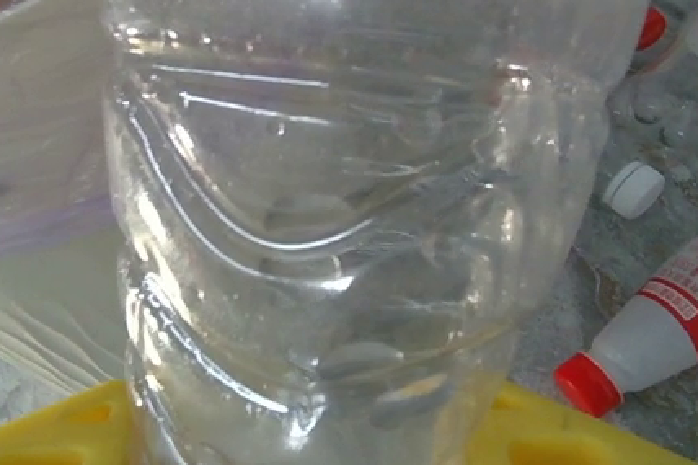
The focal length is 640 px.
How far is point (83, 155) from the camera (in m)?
0.17
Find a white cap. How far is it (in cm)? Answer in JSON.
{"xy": [631, 193], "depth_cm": 36.4}
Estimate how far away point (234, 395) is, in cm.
6.4
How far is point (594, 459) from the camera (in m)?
0.07
